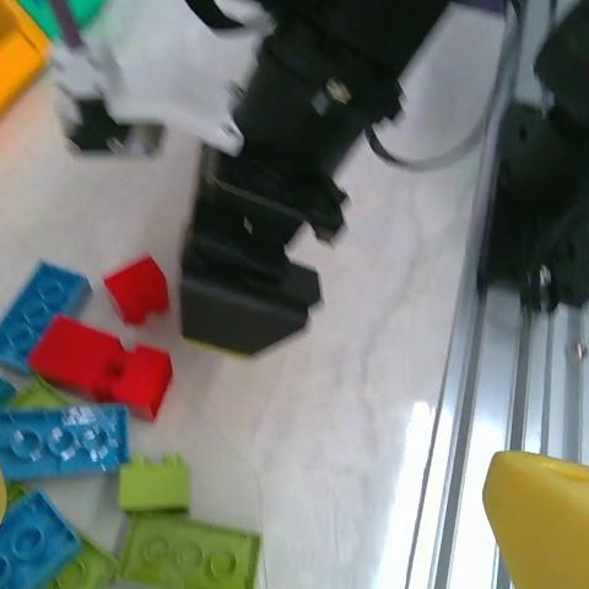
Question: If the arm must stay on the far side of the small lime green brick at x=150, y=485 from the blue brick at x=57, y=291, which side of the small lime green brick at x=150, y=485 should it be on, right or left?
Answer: right

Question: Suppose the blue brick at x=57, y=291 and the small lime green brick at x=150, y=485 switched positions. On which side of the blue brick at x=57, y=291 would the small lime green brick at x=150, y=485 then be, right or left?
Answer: left

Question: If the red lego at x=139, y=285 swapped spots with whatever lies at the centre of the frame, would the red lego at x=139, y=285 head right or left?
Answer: right

